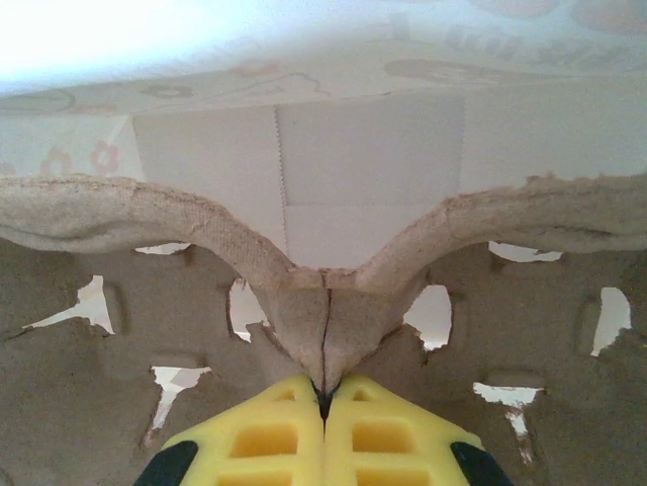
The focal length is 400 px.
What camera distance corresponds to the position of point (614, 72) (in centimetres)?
13.6

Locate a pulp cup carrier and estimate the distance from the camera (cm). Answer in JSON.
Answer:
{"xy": [101, 375], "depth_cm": 12.8}

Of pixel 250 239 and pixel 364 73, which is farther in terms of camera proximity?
pixel 364 73

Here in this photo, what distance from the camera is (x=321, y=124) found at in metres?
0.163

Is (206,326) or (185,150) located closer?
(206,326)

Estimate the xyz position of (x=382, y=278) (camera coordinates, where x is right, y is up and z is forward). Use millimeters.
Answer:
(11, -6, 77)

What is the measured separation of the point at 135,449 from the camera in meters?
0.123

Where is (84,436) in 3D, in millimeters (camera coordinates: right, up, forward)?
(-74, -59, 122)

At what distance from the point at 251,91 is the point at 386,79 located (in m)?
0.054

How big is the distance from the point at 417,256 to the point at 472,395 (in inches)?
2.50

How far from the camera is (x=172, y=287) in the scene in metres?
0.119

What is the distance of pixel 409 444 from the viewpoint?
67 mm

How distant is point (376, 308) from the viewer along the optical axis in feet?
0.263

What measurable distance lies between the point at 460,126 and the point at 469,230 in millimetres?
95

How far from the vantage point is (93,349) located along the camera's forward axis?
12.7cm

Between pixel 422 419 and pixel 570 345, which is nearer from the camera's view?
pixel 422 419

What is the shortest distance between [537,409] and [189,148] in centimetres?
16.5

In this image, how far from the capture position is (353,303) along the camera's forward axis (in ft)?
0.264
